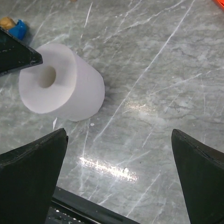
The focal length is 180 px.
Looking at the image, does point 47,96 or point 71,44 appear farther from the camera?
point 71,44

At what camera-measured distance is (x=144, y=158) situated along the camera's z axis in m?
0.31

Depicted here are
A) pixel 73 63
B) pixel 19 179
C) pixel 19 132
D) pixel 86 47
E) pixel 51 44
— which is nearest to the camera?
pixel 19 179

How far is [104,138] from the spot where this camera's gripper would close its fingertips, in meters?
0.20

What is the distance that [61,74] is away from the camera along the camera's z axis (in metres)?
0.27

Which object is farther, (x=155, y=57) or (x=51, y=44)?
(x=155, y=57)

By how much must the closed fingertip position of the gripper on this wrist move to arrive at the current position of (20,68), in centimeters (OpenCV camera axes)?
(-11.6, -7.1, 8.1)

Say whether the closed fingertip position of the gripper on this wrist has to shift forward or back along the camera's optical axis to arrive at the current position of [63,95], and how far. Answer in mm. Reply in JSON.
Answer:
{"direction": "forward", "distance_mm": 117}

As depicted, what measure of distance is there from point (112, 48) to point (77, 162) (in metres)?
0.23

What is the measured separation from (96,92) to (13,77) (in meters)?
0.25

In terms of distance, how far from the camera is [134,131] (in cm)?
32.3

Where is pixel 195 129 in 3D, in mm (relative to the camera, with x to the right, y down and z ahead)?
(135, 28, 286)

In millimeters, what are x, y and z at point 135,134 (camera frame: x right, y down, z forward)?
(42, 41, 321)

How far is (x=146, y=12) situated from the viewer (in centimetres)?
35.4

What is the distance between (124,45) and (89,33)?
0.09 meters

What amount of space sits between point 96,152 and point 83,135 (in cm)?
4.1

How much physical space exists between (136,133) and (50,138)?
217 mm

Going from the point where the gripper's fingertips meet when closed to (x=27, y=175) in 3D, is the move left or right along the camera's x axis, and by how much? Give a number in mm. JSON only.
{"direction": "left", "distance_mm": 48}

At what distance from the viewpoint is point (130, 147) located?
0.32 meters

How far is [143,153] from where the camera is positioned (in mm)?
311

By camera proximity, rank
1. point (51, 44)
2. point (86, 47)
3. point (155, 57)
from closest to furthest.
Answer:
point (51, 44)
point (155, 57)
point (86, 47)

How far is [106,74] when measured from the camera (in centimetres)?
36.3

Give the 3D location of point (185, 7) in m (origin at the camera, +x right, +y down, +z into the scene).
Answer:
(0.135, -0.193, 0.325)

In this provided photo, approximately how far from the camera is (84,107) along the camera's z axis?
312 mm

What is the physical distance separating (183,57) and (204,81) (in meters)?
0.06

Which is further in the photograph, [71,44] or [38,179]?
[71,44]

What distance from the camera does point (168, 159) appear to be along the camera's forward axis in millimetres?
294
